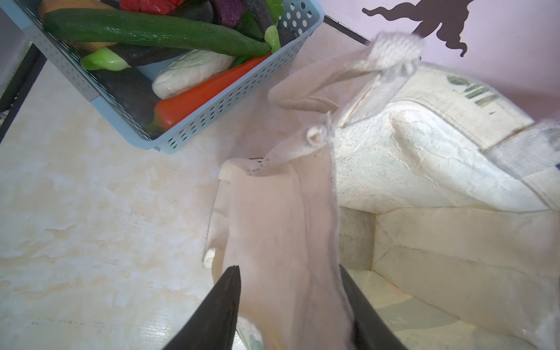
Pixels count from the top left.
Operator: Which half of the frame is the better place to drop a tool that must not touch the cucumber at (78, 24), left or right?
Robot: right
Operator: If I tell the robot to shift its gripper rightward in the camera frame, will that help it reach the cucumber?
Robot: no
